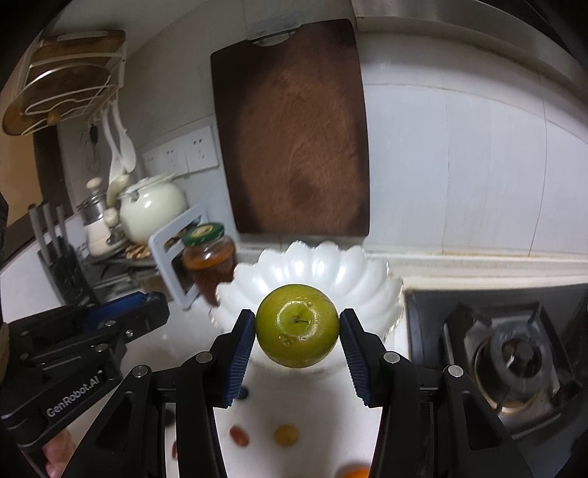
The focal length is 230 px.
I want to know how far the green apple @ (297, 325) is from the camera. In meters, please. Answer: 0.107
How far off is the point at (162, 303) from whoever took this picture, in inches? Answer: 5.2
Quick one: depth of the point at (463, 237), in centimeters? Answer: 35.5
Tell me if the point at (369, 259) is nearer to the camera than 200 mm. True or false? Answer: False.
